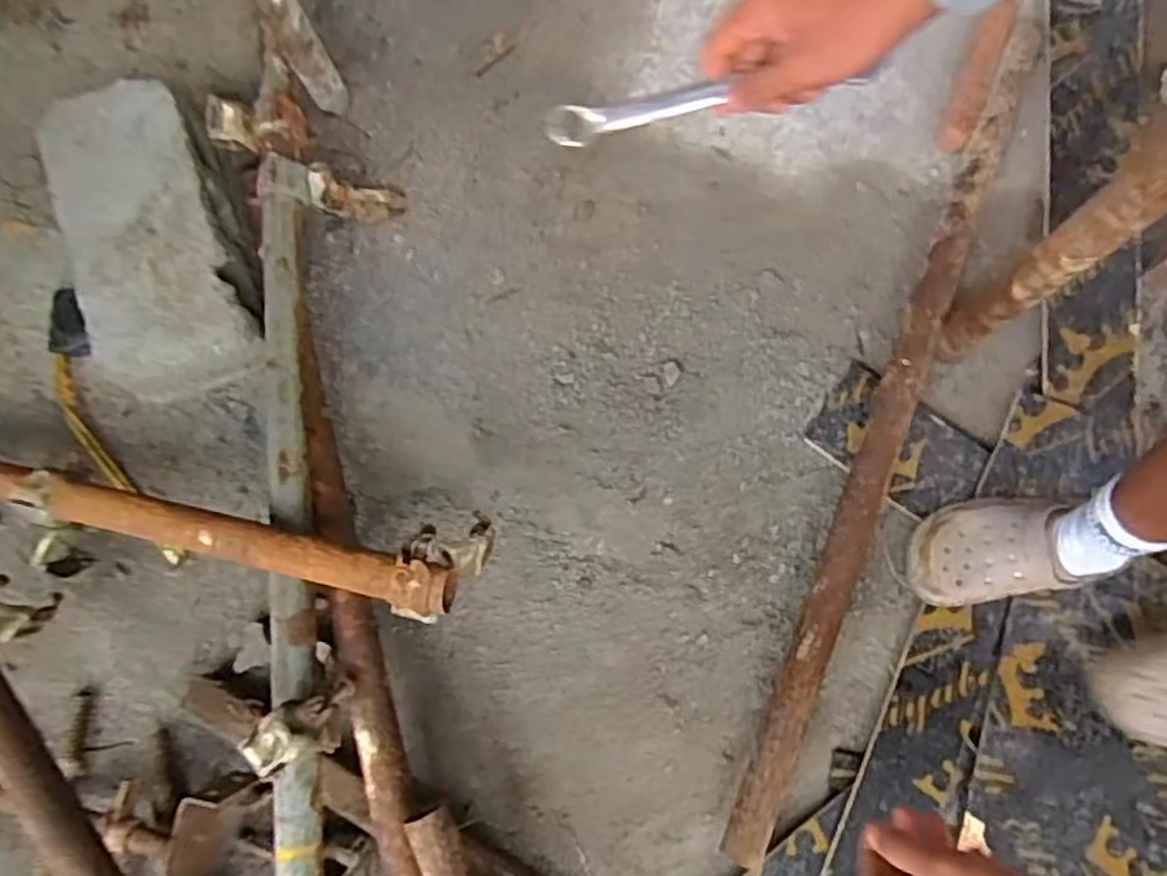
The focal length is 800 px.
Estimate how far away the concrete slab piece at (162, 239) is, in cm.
104.8
